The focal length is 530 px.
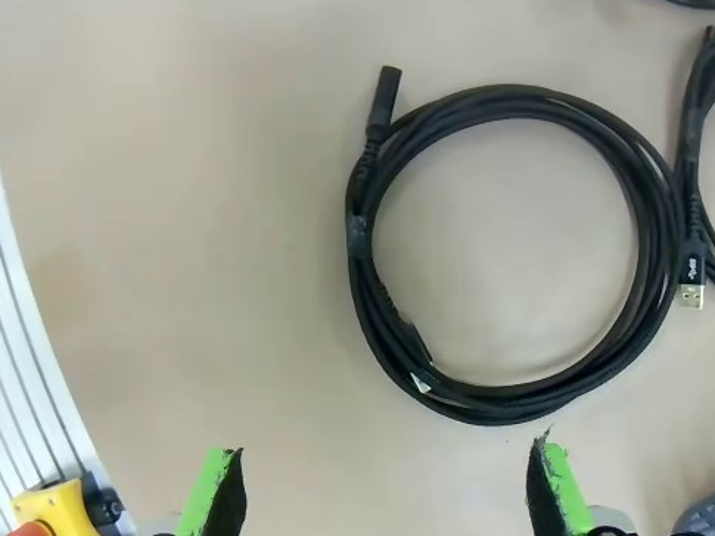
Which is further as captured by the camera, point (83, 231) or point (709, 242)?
point (83, 231)

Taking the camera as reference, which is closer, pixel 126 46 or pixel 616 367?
pixel 616 367

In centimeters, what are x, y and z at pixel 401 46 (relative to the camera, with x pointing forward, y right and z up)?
(26.1, 2.2, 11.6)

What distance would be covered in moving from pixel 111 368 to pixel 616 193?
291mm

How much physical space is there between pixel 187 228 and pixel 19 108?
0.151 m

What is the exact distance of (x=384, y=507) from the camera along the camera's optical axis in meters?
0.265

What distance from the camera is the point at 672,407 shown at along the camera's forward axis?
25.0 centimetres

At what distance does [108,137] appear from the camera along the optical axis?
10.87 inches

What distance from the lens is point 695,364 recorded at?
24.9 cm

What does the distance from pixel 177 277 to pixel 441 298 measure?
13.8 cm

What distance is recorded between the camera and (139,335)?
0.276 m

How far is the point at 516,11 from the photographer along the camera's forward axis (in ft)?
0.839

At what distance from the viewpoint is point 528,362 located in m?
0.257

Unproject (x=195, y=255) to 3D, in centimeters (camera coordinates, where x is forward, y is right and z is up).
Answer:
(27.2, -8.5, 0.7)

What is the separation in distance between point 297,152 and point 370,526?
0.663ft

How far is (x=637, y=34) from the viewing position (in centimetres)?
25.0

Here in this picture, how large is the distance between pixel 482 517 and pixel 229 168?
0.753ft

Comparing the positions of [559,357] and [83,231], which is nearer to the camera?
[559,357]

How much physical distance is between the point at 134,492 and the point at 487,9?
1.107 feet

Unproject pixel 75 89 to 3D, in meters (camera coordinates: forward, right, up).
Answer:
(0.278, -0.169, 0.110)

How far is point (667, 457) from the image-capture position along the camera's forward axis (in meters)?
0.250
